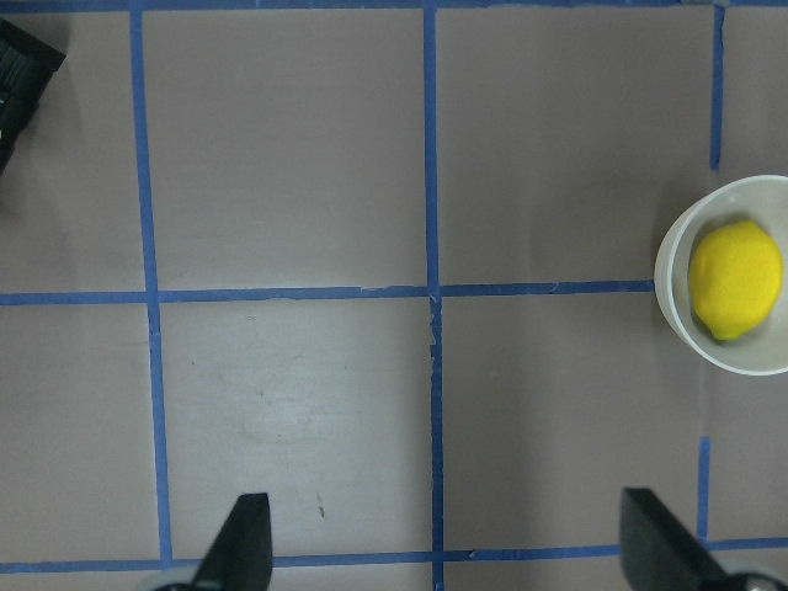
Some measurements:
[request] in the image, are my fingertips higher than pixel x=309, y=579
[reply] yes
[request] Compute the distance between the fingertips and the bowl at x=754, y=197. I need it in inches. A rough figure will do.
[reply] 17
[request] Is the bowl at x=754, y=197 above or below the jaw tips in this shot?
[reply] above
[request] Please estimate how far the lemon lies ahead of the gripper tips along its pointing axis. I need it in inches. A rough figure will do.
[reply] 11
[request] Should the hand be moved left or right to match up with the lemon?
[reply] right
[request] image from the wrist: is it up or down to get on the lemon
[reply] up
